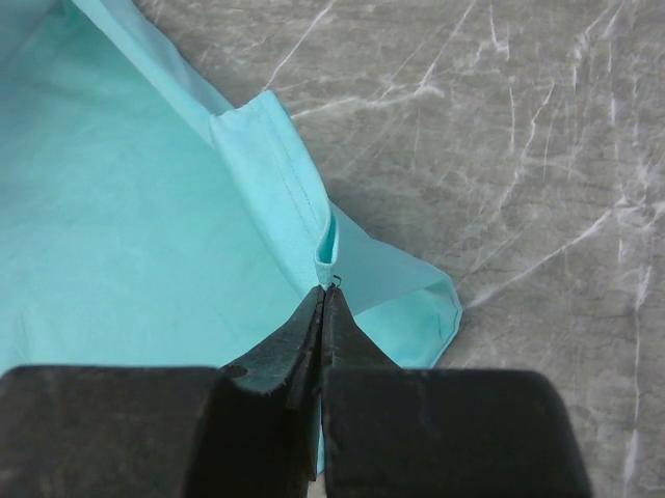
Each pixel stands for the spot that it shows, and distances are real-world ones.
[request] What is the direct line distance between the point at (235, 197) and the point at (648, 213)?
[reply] around 31.2 cm
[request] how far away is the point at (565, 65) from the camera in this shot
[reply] around 32.1 cm
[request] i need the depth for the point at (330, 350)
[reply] around 8.8 cm
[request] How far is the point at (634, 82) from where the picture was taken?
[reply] around 30.9 cm
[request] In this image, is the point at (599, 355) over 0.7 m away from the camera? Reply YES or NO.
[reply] NO
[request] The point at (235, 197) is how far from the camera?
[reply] around 33.8 cm
